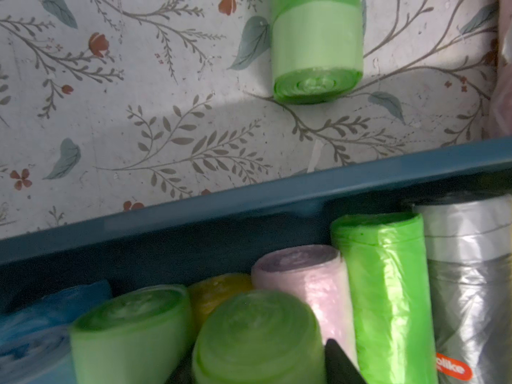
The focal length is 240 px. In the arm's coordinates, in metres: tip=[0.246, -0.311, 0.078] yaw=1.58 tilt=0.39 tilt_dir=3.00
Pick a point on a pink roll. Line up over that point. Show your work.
Pink roll: at (302, 270)
Where the gripper would land: (263, 351)
Offset right in the picture ≈ 0.018 m
Offset up in the picture ≈ 0.026 m
Picture right, in the arm's axes = (cos(yaw), sin(yaw)) = (cos(1.58), sin(1.58)) = (-0.009, 1.000)
Picture up, in the arm's axes = (-sin(yaw), cos(yaw)) = (-1.000, -0.009)
Move = offset right · picture right + offset up · picture up = 0.018 · (-0.009, 1.000) + 0.026 · (-1.000, -0.009) = (-0.026, 0.018) m
New position = tip + move = (0.246, -0.311) + (-0.026, 0.018) = (0.220, -0.293) m
Length of the move = √((-0.026)² + 0.018²) = 0.032 m
Lined up already (within 0.02 m)? 0.032 ≥ 0.02, so no
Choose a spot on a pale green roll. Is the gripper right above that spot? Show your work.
Pale green roll: at (317, 27)
Where the gripper would land: (263, 351)
Offset right in the picture ≈ 0.025 m
Offset up in the picture ≈ 0.125 m
Picture right, in the arm's axes = (cos(yaw), sin(yaw)) = (cos(1.58), sin(1.58)) = (-0.009, 1.000)
Picture up, in the arm's axes = (-sin(yaw), cos(yaw)) = (-1.000, -0.009)
Move = offset right · picture right + offset up · picture up = 0.025 · (-0.009, 1.000) + 0.125 · (-1.000, -0.009) = (-0.125, 0.024) m
New position = tip + move = (0.246, -0.311) + (-0.125, 0.024) = (0.121, -0.287) m
Length of the move = √((-0.125)² + 0.024²) = 0.127 m
Lined up (within 0.02 m)? 0.127 ≥ 0.02, so no
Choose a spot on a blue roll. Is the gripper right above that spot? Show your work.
Blue roll: at (57, 309)
Where the gripper would land: (263, 351)
Offset right in the picture ≈ -0.092 m
Offset up in the picture ≈ 0.009 m
Picture right, in the arm's axes = (cos(yaw), sin(yaw)) = (cos(1.58), sin(1.58)) = (-0.009, 1.000)
Picture up, in the arm's axes = (-sin(yaw), cos(yaw)) = (-1.000, -0.009)
Move = offset right · picture right + offset up · picture up = -0.092 · (-0.009, 1.000) + 0.009 · (-1.000, -0.009) = (-0.008, -0.092) m
New position = tip + move = (0.246, -0.311) + (-0.008, -0.092) = (0.238, -0.403) m
Length of the move = √((-0.008)² + (-0.092)²) = 0.092 m
Lined up (within 0.02 m)? 0.092 ≥ 0.02, so no
